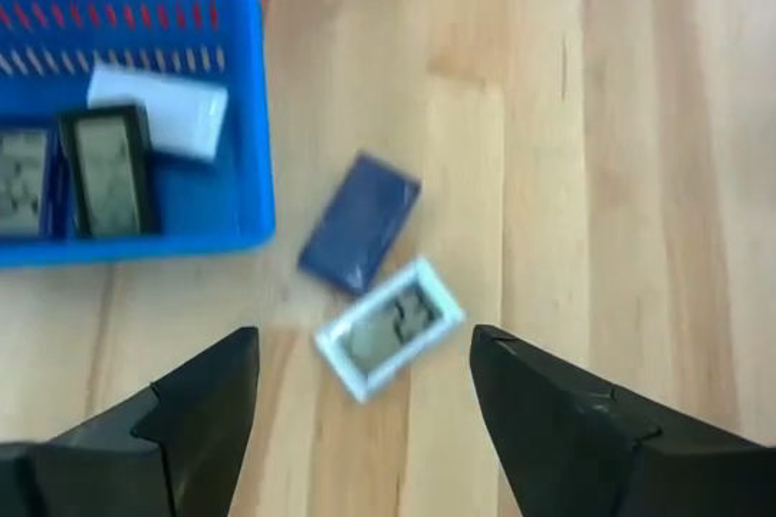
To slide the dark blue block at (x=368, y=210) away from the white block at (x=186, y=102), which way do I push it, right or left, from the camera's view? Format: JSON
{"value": "right"}

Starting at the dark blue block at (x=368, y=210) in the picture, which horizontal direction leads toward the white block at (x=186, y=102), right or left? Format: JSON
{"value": "left"}

